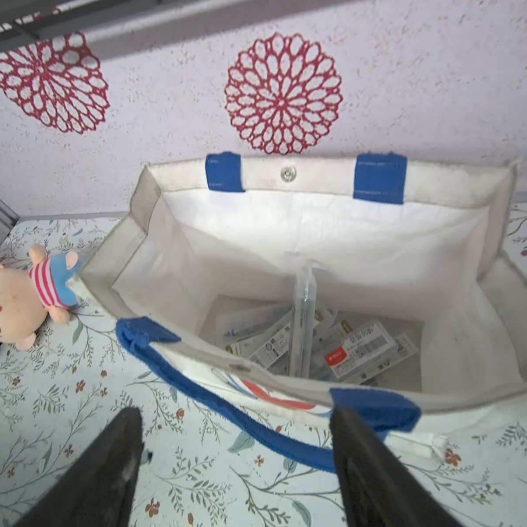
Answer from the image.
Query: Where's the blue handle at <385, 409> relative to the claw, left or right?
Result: Right
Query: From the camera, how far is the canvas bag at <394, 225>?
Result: 0.245 m
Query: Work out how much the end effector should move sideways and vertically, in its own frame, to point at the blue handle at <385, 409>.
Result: Right: 0.072 m, down: 0.038 m
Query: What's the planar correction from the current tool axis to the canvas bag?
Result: Right: 0.129 m, up: 0.001 m
